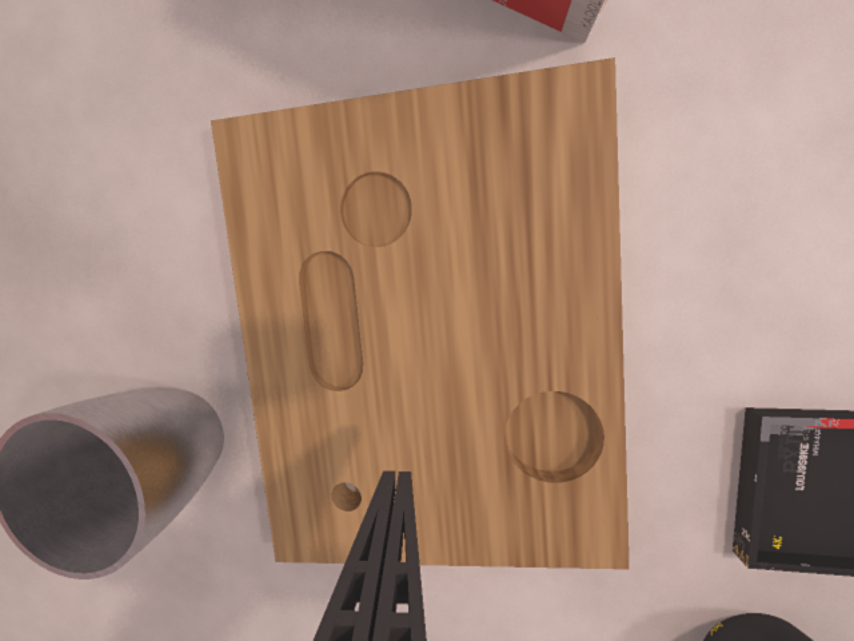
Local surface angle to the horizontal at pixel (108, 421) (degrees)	89
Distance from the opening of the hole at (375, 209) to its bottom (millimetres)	4
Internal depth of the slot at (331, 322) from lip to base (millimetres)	6
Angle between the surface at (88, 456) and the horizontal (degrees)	79
